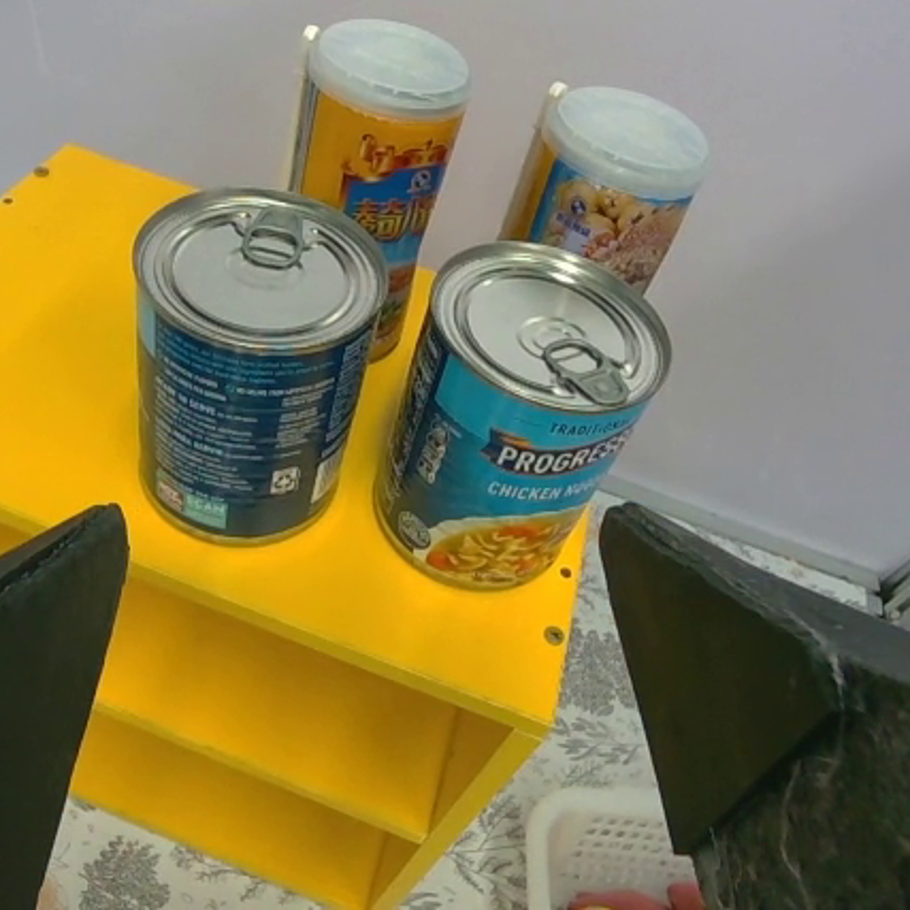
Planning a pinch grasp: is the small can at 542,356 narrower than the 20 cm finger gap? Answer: yep
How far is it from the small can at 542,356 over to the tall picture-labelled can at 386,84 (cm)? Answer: approximately 12.1 cm
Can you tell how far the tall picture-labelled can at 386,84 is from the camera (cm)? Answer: approximately 31.3 cm
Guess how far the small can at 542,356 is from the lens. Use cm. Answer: approximately 28.2 cm
